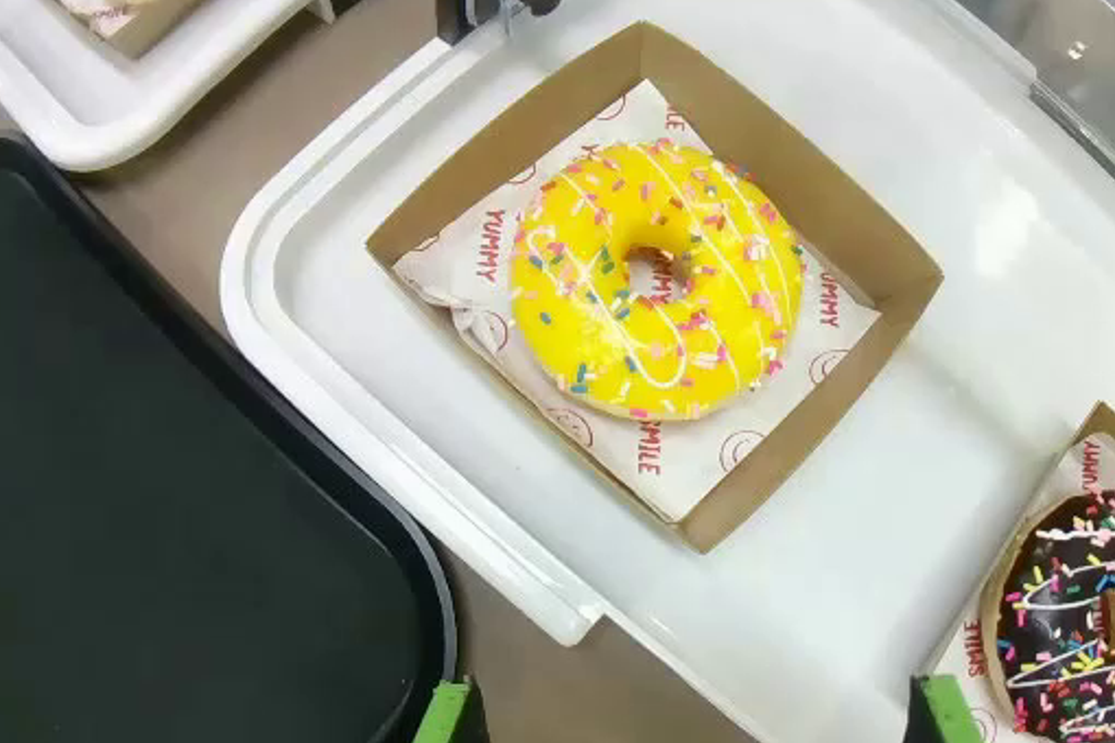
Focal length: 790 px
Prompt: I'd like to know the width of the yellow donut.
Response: 8.9 centimeters

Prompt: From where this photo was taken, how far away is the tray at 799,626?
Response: 24.8 centimeters

